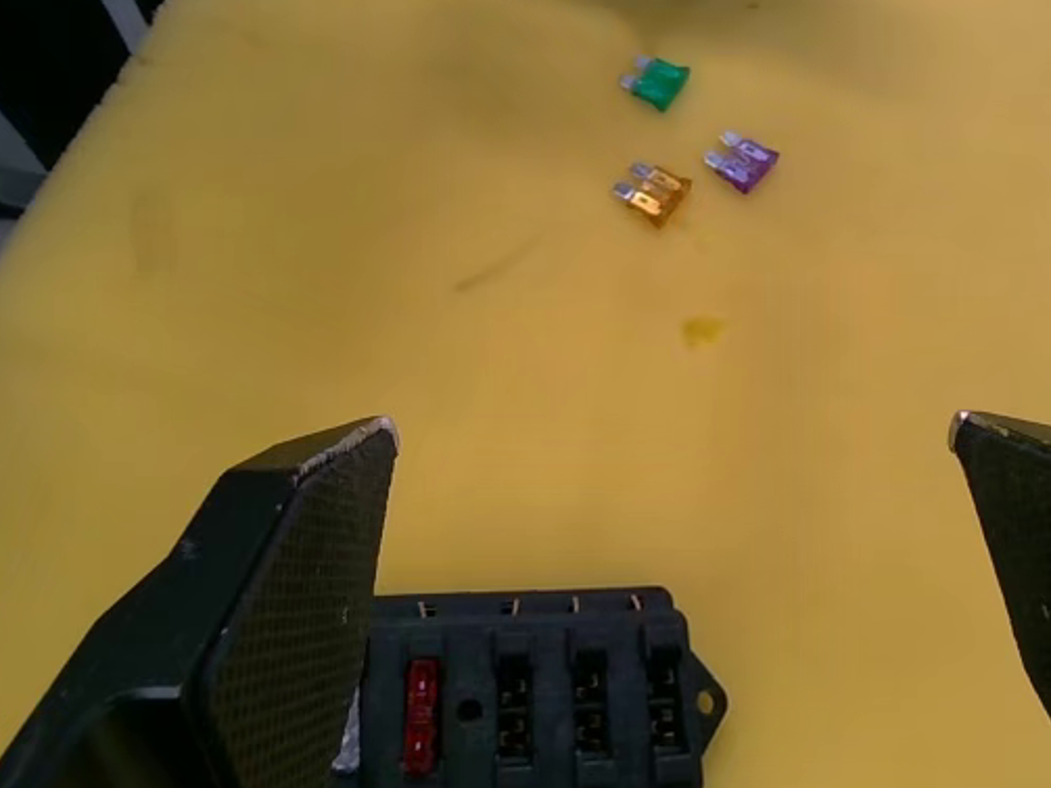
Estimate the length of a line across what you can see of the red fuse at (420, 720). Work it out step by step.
Actual size: about 2.0 cm
Edge pixels: (419, 776), (423, 659)
Size in the image = sqrt((423 - 419)^2 + (776 - 659)^2) = 117 px
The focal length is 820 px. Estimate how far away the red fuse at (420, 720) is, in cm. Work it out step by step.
Distance from the camera = focal length * actual size / size in the image = 820 * 2.0 / 117 = 14.0 cm
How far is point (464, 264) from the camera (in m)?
0.221
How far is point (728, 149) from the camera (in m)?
0.250
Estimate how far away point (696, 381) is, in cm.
21.6
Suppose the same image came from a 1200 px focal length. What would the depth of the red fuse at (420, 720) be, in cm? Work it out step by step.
Distance from the camera = focal length * actual size / size in the image = 1200 * 2.0 / 117 = 20.5 cm
